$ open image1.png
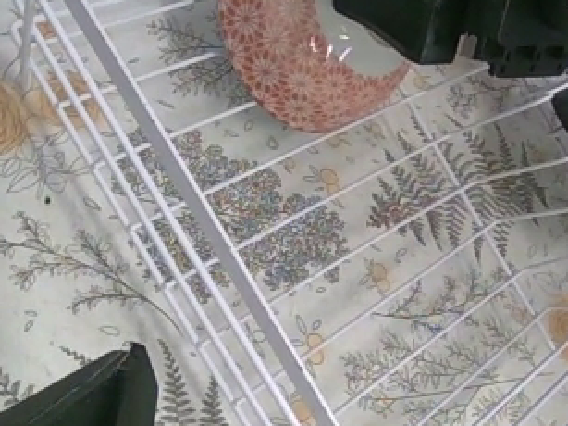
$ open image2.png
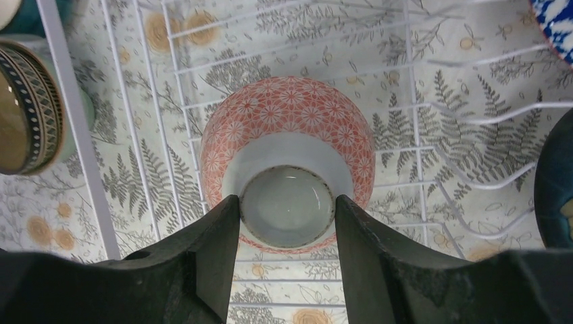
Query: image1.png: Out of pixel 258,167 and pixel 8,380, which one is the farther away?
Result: pixel 258,167
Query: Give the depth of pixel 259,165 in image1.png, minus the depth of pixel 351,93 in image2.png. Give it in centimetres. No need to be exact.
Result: 18
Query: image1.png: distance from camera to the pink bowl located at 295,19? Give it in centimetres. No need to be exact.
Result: 37
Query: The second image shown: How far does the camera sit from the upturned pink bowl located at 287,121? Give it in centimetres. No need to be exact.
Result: 14
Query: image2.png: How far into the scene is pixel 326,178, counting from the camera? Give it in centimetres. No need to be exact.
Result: 14
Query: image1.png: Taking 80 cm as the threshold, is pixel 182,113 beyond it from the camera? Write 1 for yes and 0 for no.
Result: 0
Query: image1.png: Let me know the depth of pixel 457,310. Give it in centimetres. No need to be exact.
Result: 46
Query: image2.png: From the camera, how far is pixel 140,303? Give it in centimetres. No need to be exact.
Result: 5
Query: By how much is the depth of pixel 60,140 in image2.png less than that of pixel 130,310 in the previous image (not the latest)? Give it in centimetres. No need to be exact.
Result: 11
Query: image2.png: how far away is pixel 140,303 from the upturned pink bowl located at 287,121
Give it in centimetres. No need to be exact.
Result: 11
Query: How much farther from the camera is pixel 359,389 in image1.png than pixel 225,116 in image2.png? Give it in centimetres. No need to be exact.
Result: 25
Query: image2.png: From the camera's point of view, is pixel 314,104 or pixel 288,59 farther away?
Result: pixel 288,59
